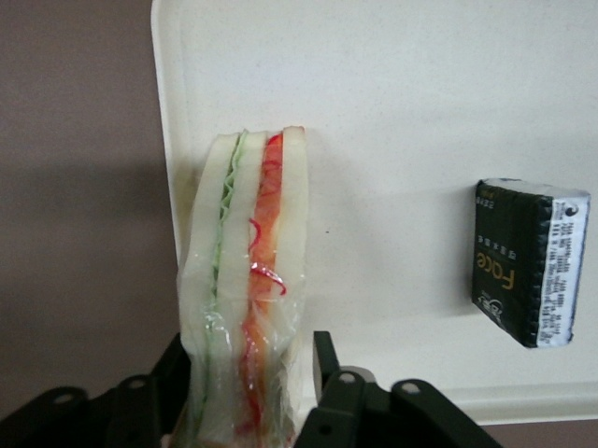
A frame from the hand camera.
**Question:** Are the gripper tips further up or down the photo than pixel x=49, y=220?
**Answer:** down

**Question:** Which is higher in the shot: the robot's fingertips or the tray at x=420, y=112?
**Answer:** the tray at x=420, y=112

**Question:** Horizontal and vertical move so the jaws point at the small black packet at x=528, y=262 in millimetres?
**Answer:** right: 113, up: 37

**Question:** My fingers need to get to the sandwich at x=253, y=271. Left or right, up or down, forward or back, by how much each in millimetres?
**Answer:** left: 6, up: 40, back: 20

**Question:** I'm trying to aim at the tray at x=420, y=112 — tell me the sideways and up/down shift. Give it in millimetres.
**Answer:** right: 76, up: 108

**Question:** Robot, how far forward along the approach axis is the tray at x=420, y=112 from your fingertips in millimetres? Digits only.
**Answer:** 47

